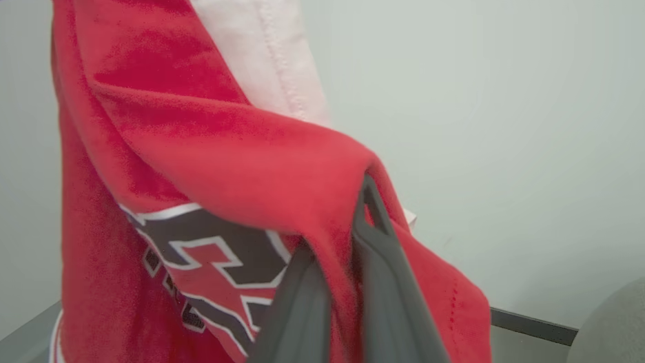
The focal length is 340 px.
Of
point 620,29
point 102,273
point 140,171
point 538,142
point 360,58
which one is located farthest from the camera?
point 360,58

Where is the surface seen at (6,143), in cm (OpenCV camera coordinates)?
(-57.2, -6.9, 62.2)

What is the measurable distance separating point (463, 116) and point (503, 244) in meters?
0.270

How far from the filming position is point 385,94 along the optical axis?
2.156 feet

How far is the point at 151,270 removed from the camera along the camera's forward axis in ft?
0.519

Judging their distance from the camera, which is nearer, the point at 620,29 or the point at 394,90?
the point at 620,29

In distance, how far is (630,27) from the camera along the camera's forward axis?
1.506 ft

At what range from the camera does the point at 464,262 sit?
709mm

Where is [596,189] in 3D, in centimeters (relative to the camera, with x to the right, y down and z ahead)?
(45.8, 1.2, 55.0)

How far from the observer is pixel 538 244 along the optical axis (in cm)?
62.7

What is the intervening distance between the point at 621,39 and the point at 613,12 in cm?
3.9

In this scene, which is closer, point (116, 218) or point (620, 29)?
point (116, 218)

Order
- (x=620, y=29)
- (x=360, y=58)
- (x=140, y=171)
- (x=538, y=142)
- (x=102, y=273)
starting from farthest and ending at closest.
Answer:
(x=360, y=58), (x=538, y=142), (x=620, y=29), (x=102, y=273), (x=140, y=171)

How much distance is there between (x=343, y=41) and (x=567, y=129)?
415 mm

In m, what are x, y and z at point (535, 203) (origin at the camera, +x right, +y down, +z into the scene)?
(0.386, 0.040, 0.603)

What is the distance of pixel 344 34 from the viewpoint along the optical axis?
0.653 metres

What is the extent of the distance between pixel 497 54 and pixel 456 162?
195mm

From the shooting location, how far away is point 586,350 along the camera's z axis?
423 millimetres

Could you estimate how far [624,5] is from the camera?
454 millimetres

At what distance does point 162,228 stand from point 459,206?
0.644 meters

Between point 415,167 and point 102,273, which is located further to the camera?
point 415,167

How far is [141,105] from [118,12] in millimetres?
41

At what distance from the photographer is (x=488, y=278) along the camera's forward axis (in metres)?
0.700
